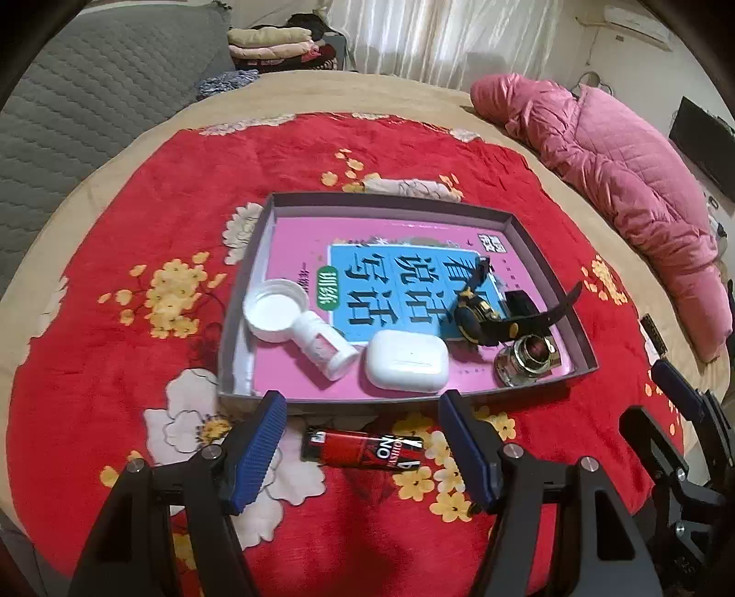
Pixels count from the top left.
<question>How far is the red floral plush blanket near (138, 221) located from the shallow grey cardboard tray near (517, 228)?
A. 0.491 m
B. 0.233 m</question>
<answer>A</answer>
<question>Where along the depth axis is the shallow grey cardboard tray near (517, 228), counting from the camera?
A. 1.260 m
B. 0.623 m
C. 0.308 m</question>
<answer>C</answer>
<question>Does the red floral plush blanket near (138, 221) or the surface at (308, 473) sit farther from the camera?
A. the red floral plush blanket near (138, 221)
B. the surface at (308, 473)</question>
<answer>A</answer>
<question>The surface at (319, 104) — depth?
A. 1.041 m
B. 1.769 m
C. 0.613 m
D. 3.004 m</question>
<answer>C</answer>
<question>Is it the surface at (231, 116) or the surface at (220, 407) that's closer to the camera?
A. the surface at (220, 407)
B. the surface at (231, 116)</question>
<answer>A</answer>
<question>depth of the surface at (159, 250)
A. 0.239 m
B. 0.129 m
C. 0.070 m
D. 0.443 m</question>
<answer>A</answer>
